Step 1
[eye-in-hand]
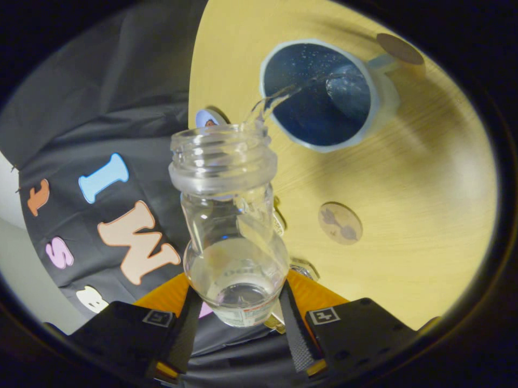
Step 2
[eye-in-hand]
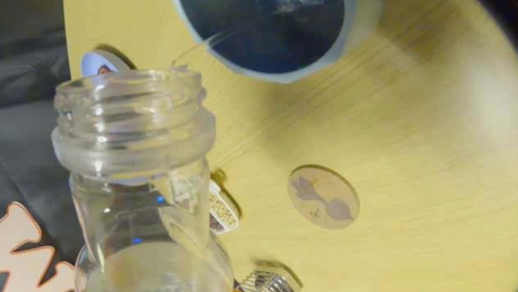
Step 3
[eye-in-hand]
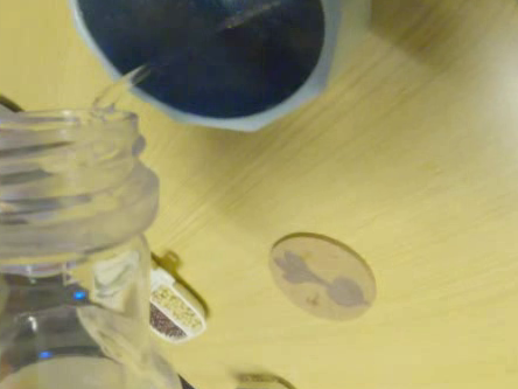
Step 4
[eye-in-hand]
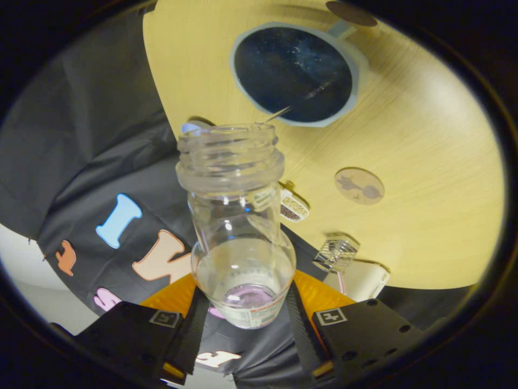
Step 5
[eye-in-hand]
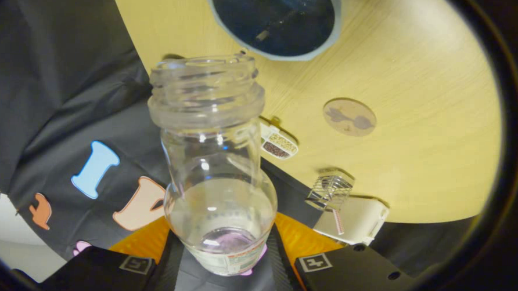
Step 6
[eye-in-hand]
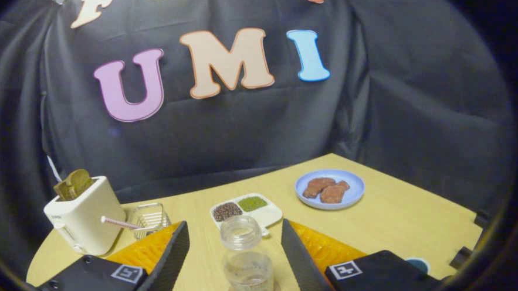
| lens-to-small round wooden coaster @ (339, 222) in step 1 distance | 0.25 meters. |
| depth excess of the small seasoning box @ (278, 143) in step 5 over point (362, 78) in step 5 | 0.23 meters. |
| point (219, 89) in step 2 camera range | 0.29 meters. |
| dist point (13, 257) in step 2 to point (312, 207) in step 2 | 0.72 meters. |
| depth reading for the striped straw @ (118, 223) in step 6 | 0.23 meters. |
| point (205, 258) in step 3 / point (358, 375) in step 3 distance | 0.19 meters. |
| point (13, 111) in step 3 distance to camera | 0.35 meters. |
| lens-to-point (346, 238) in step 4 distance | 0.36 meters. |
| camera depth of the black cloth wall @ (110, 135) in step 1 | 0.61 meters. |
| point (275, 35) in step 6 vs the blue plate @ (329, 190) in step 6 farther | Point (275, 35) in step 6. |
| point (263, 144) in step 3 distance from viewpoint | 0.24 meters. |
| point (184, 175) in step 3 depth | 0.29 meters. |
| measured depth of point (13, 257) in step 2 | 0.40 meters. |
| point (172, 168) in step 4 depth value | 0.72 meters. |
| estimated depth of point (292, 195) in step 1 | 0.32 meters. |
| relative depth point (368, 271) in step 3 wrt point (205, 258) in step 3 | -0.08 meters. |
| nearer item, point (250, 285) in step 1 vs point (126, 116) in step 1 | Point (250, 285) in step 1. |
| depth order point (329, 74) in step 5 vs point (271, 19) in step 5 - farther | Point (329, 74) in step 5. |
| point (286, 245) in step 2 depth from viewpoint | 0.35 meters. |
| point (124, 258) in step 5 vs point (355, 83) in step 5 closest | Point (124, 258) in step 5. |
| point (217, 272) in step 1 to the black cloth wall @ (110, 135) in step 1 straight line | 0.97 meters. |
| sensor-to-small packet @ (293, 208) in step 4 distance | 0.41 meters. |
